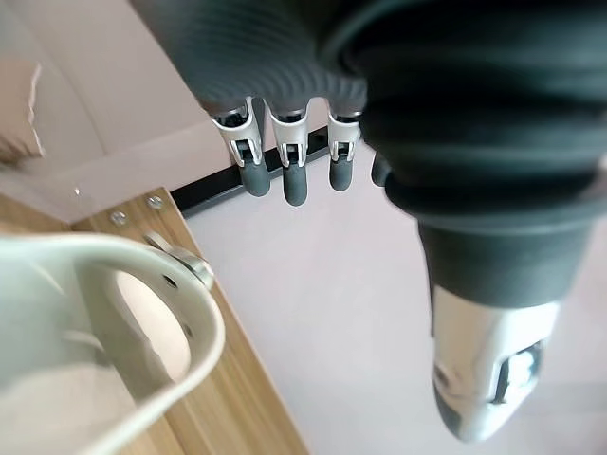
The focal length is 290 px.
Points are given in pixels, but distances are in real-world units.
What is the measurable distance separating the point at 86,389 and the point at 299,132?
12.8 cm

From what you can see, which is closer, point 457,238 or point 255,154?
point 457,238

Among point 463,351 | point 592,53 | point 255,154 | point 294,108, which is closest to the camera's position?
point 592,53

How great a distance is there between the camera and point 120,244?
10.9cm

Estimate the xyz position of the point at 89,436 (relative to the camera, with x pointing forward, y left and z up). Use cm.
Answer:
(9.0, 7.1, -6.4)

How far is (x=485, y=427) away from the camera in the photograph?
77 millimetres

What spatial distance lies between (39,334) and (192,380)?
5.3 centimetres

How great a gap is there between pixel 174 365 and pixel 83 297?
0.04 meters

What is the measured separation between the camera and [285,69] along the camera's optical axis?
0.231 ft

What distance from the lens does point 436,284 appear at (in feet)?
0.22

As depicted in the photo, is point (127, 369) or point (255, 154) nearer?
point (127, 369)

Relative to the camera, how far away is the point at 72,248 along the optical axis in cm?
10.5

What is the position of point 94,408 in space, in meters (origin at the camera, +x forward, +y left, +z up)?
(0.095, 0.073, -0.058)

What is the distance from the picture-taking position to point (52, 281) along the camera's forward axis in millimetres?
102

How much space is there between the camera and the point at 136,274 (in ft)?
0.37

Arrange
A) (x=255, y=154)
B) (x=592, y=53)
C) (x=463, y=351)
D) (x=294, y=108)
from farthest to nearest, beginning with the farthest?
(x=255, y=154) → (x=294, y=108) → (x=463, y=351) → (x=592, y=53)

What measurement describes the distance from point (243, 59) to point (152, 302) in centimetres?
9.5

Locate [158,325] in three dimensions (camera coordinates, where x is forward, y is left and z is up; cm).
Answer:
(11.3, 6.1, -3.6)

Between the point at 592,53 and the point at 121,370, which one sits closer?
the point at 592,53

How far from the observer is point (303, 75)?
71 millimetres

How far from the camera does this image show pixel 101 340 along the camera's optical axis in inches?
4.21

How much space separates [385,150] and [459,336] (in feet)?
0.15

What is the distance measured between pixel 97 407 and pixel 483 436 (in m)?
0.12
